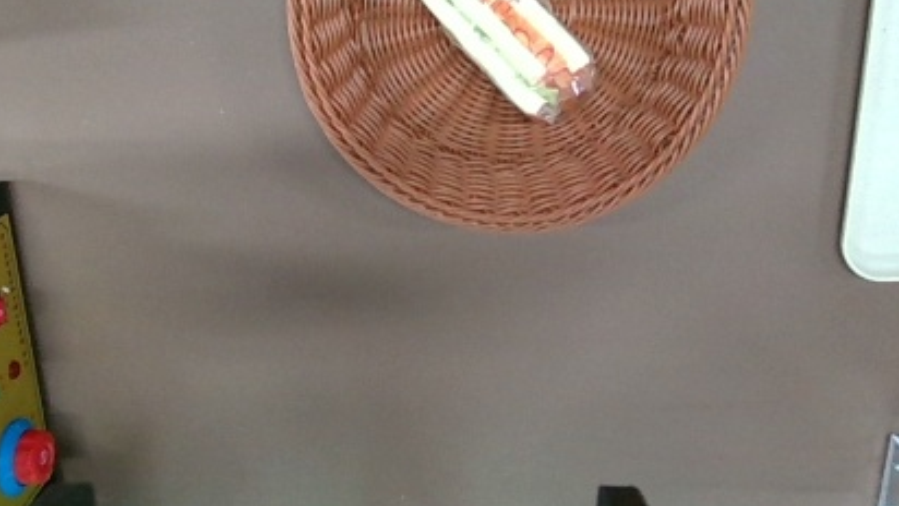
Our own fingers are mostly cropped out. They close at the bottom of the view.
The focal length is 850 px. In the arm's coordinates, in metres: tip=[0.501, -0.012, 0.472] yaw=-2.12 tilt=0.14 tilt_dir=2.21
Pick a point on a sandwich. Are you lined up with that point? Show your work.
Sandwich: pixel (498, 22)
Spot straight below the gripper: (429, 109)
Offset right in the picture ≈ 0.044 m
Offset up in the picture ≈ 0.064 m
Picture right, in the arm's axes = (cos(yaw), sin(yaw)) = (cos(-2.12), sin(-2.12)) = (-0.522, -0.853)
Picture up, in the arm's axes = (-sin(yaw), cos(yaw)) = (0.853, -0.522)
Move = offset right × picture right + offset up × picture up = 0.044 × (-0.522, -0.853) + 0.064 × (0.853, -0.522) = (0.032, -0.071) m
Goal = tip + move = (0.501, -0.012) + (0.032, -0.071) = (0.533, -0.083) m
Distance to move = √(0.032² + (-0.071)²) = 0.078 m
Lined up (within 0.02 m)? 0.078 ≥ 0.02, so no
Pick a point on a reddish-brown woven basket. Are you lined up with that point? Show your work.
Reddish-brown woven basket: pixel (367, 105)
Spot straight below the gripper: (429, 109)
Offset right in the picture ≈ -0.043 m
Offset up in the picture ≈ 0.004 m
Picture right, in the arm's axes = (cos(yaw), sin(yaw)) = (cos(-2.12), sin(-2.12)) = (-0.522, -0.853)
Picture up, in the arm's axes = (-sin(yaw), cos(yaw)) = (0.853, -0.522)
Move = offset right × picture right + offset up × picture up = -0.043 × (-0.522, -0.853) + 0.004 × (0.853, -0.522) = (0.026, 0.035) m
Goal = tip + move = (0.501, -0.012) + (0.026, 0.035) = (0.527, 0.023) m
Distance to move = √(0.026² + 0.035²) = 0.044 m
Lined up (within 0.02 m)? 0.044 ≥ 0.02, so no
